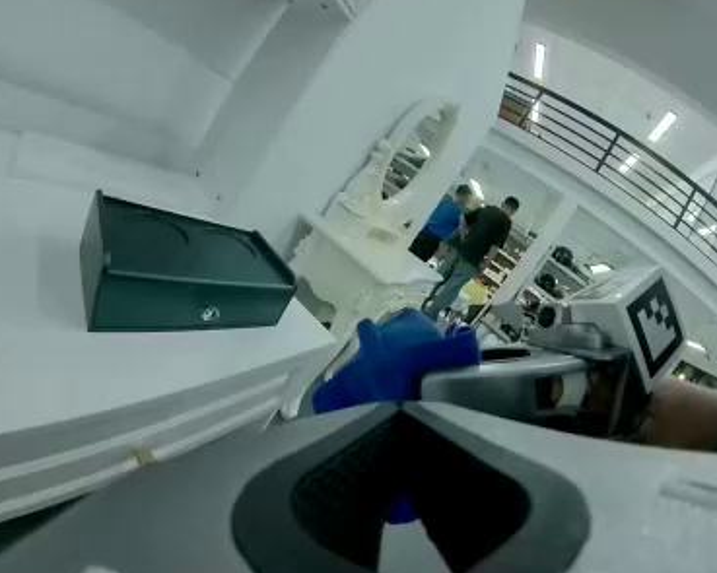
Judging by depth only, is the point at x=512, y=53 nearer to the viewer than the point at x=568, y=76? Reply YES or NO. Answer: YES
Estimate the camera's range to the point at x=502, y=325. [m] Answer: 3.33
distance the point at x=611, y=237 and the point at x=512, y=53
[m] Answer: 2.88
